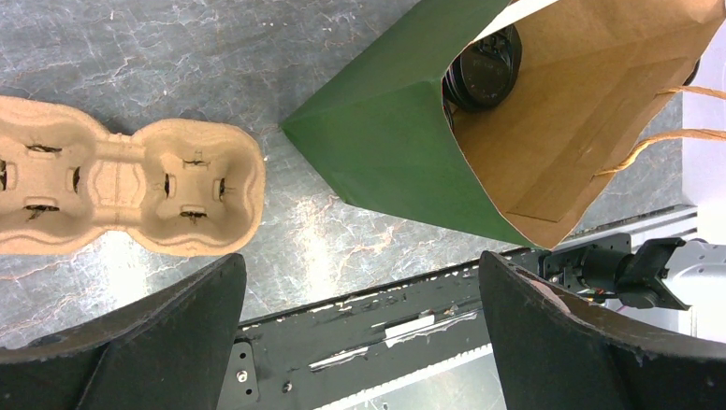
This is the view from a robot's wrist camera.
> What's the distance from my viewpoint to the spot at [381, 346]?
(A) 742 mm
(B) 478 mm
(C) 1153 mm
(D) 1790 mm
(B)
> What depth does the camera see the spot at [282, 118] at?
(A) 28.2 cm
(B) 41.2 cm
(B)
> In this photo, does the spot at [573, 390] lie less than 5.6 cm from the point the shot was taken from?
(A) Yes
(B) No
(B)
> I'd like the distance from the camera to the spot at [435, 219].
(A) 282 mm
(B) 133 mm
(A)
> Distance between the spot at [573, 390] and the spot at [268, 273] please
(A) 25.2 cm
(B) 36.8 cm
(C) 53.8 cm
(B)
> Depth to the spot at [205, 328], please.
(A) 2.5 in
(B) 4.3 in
(B)
